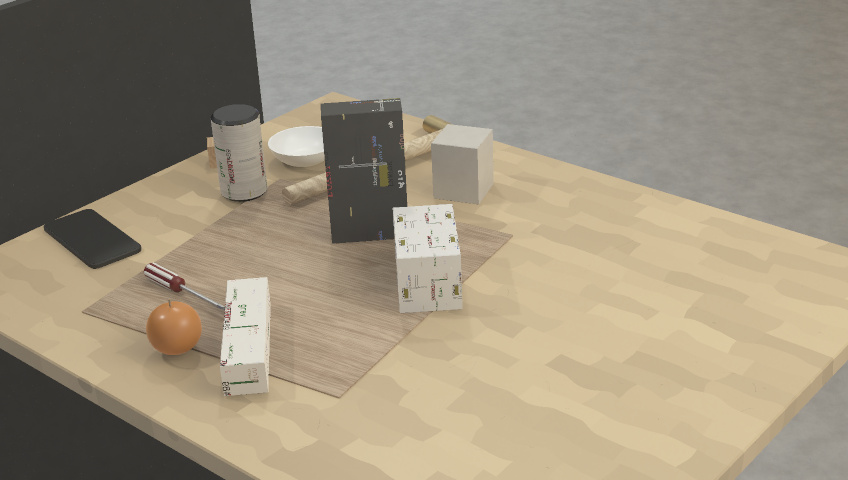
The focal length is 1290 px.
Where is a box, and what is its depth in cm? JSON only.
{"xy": [246, 337], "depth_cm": 142.3}
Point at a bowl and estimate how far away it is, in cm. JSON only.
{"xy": [298, 146], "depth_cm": 193.9}
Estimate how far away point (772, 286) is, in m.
1.55
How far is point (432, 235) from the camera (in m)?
1.54
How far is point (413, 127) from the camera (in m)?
2.00
